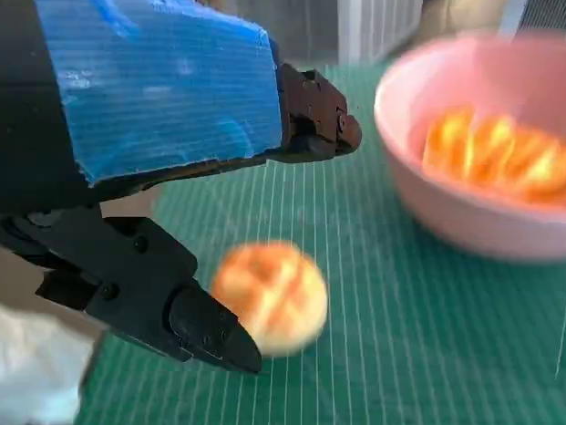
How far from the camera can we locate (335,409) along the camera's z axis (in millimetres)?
212

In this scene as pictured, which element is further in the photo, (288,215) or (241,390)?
(288,215)

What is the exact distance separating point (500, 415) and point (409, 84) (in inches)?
8.96

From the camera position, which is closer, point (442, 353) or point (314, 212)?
point (442, 353)

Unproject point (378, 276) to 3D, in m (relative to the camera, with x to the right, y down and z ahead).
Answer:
(0.071, 0.048, 0.267)

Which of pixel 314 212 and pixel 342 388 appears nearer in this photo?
pixel 342 388

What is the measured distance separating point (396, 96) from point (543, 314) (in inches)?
7.08

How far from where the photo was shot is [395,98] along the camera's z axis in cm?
26.5

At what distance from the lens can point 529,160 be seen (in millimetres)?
245

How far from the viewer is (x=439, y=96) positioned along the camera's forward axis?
0.30 metres

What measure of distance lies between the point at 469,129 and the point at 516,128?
6.6 centimetres

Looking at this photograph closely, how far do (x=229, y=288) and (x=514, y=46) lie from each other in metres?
0.29

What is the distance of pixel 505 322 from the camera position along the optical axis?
23.2cm

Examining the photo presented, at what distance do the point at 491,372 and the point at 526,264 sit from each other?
8.9cm

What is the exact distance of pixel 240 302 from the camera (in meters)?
0.21

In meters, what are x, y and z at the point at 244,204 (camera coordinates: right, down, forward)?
(-0.036, -0.007, 0.333)

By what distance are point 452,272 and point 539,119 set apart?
0.16 meters

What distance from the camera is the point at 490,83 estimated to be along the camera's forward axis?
0.30m

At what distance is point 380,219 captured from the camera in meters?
0.30

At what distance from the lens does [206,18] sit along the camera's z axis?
0.211 feet

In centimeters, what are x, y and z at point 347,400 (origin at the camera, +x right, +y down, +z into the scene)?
(3.9, 11.3, 21.4)
